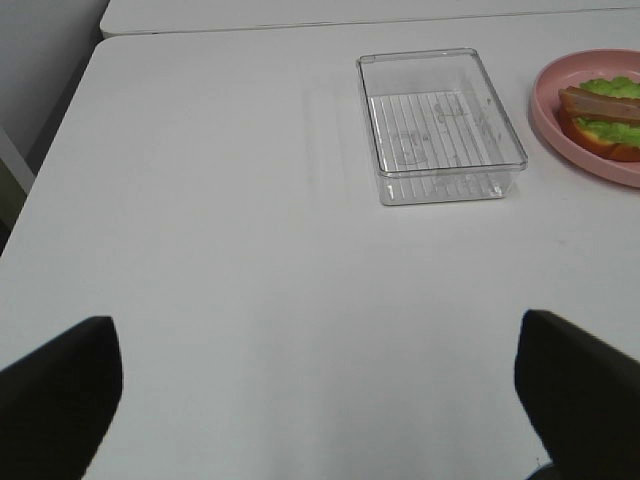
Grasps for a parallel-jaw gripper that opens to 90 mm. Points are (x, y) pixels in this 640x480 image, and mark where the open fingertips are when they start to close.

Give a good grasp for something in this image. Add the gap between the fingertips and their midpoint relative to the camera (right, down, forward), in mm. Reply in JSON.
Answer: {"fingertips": [[459, 113], [508, 107]], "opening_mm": 53, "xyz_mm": [177, -115, 529]}

